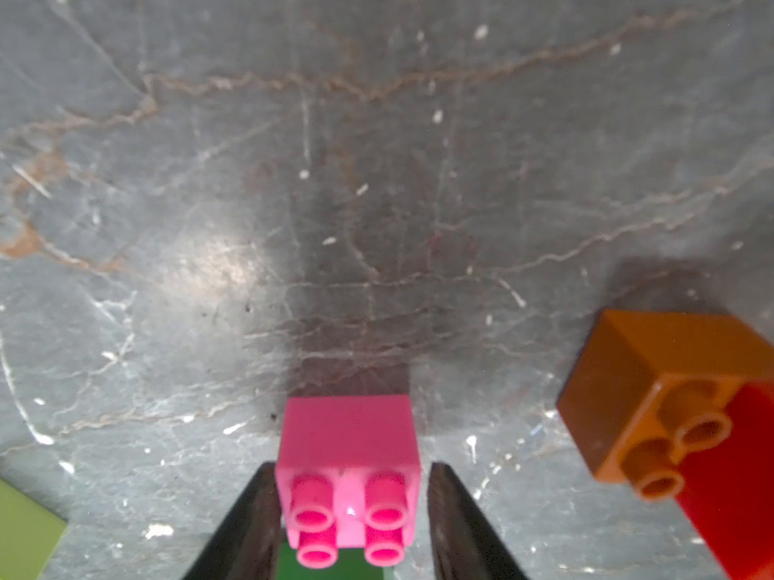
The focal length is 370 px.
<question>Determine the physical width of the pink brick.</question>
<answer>Looks like 3.1 cm.</answer>
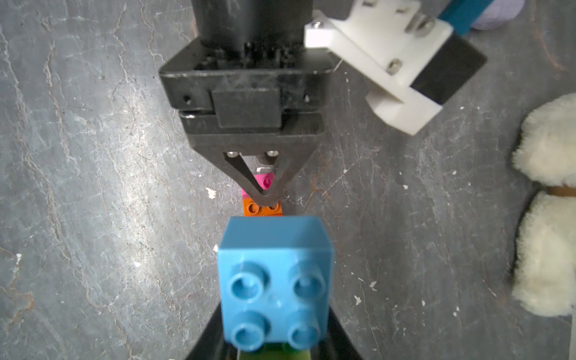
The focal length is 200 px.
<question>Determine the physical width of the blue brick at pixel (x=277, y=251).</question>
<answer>Looks like 3.3 cm.</answer>
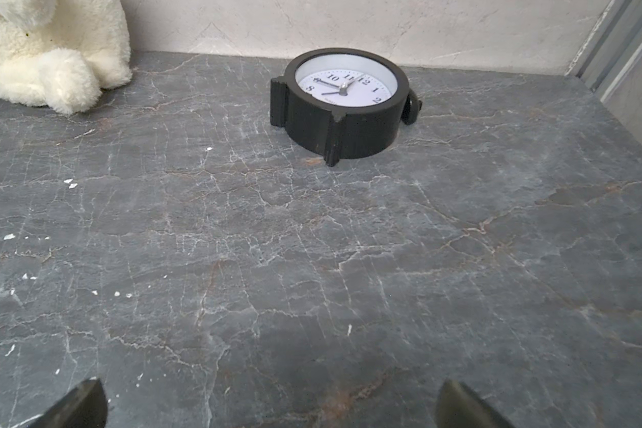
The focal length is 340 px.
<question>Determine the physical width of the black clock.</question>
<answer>Looks like 10.8 cm.</answer>
